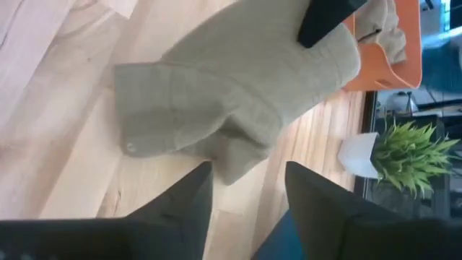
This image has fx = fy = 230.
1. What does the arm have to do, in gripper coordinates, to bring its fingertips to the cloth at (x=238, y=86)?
left by 0.3 centimeters, up by 2.6 centimeters, forward by 8.4 centimeters
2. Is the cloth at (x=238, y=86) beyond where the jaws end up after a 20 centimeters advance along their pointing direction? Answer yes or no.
no
